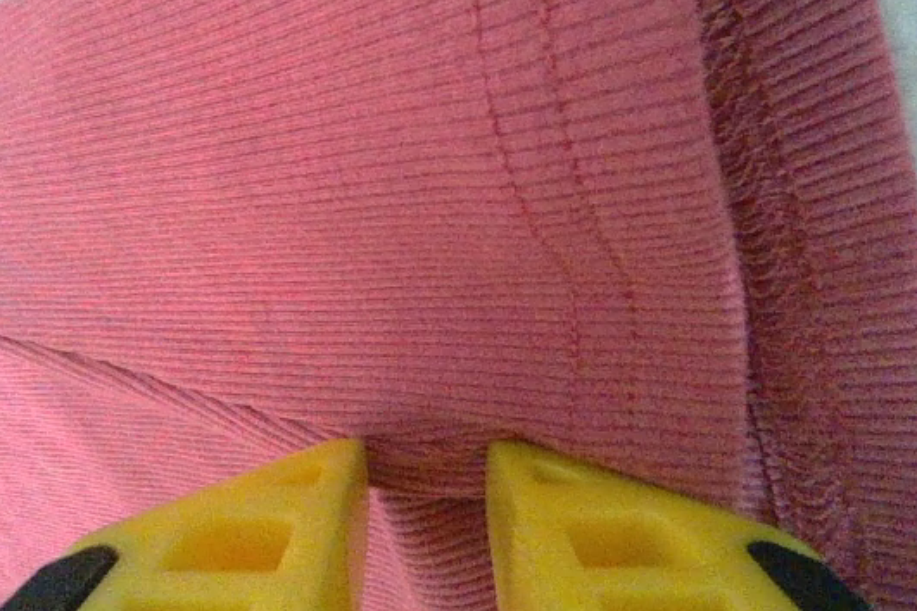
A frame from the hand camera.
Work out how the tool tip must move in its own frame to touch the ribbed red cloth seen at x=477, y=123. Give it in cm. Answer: 0.5cm right / 5.0cm up / 0.1cm forward
